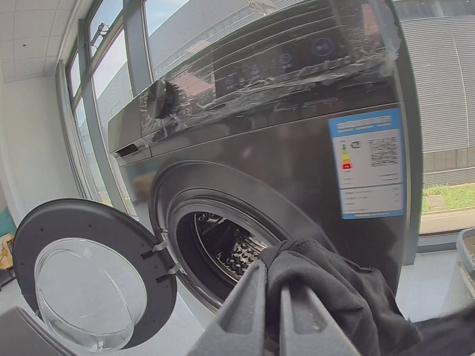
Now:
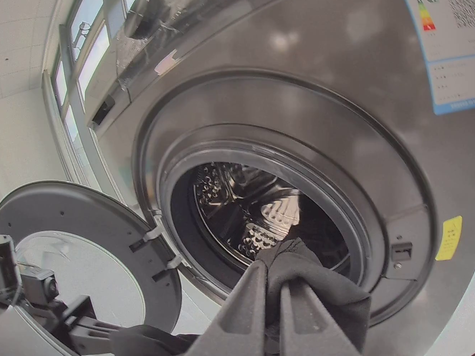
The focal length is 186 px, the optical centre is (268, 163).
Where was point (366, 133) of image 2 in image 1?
[303, 220]
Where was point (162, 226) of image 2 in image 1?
[167, 241]
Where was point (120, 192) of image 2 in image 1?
[134, 210]
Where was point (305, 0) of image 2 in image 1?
[266, 134]
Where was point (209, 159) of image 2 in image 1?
[206, 210]
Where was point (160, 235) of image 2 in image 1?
[165, 248]
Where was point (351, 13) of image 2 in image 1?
[294, 149]
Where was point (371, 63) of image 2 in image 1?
[303, 183]
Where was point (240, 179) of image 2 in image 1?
hidden
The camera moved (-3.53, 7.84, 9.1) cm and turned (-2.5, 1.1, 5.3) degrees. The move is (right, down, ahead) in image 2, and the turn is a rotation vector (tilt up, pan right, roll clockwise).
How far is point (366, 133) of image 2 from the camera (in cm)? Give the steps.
In image 1: (303, 220)
Lens distortion: too large to triangulate
Depth ≈ 13.1 cm
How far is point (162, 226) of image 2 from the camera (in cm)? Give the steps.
In image 1: (167, 241)
Lens distortion: too large to triangulate
Depth ≈ 32.1 cm
